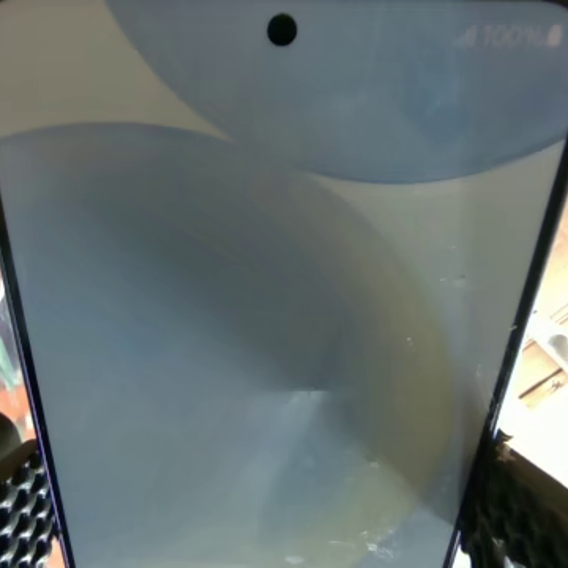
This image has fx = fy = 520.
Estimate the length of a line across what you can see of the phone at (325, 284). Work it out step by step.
Actual size ≈ 7.6 cm
Opposite edges: (7, 284), (537, 284)
Apparent size = 537 − 7 = 530 px
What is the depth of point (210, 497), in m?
0.093
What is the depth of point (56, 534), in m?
0.100
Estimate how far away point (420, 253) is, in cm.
7.1
